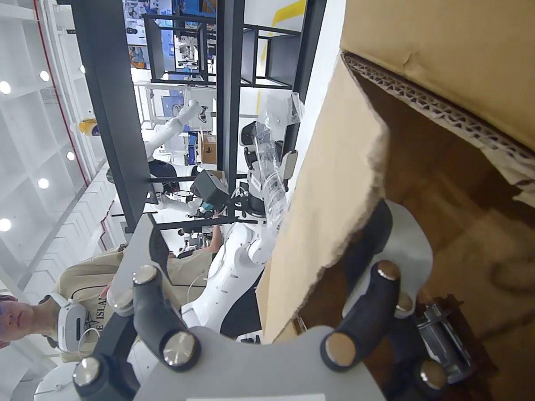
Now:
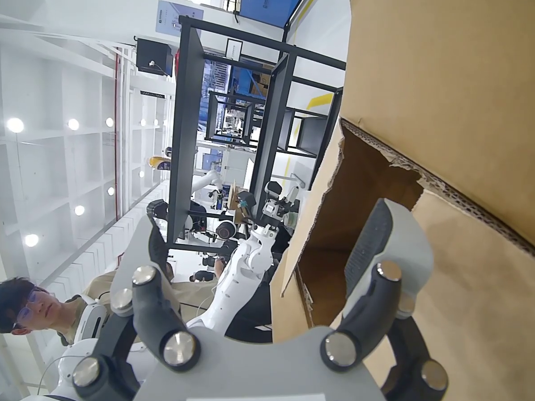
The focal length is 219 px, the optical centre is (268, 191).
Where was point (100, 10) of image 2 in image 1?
out of view
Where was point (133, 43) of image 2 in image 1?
out of view
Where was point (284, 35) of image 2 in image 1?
out of view
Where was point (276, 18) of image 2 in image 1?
out of view
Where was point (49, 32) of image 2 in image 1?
out of view
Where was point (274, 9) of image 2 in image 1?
out of view
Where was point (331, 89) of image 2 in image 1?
out of view
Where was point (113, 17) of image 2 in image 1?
out of view
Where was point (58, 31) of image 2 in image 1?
out of view
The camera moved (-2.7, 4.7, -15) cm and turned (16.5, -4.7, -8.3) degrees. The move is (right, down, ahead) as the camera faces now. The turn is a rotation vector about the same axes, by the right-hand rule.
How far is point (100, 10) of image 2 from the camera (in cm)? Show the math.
Same point in image 1: out of view, so can't triangulate
Depth by eye ≈ 312.1 cm
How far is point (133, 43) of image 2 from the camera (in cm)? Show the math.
Same point in image 1: out of view, so can't triangulate
Depth by eye ≈ 338.9 cm
